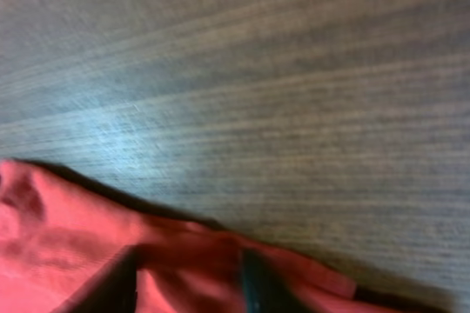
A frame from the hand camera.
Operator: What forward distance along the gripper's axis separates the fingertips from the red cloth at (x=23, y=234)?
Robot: Approx. 3.4 cm
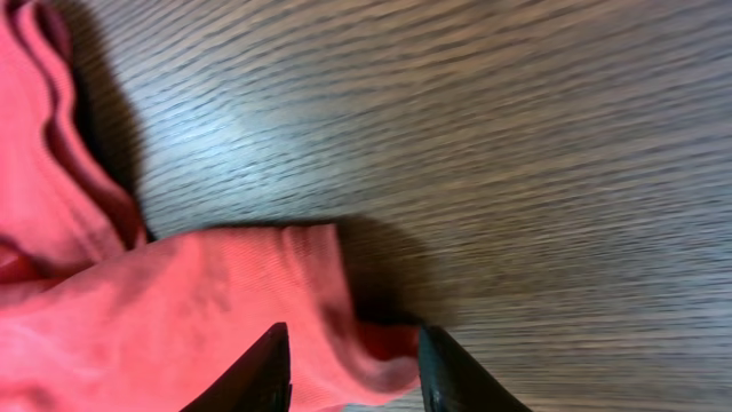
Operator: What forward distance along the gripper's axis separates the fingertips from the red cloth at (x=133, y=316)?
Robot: Approx. 3.8 cm
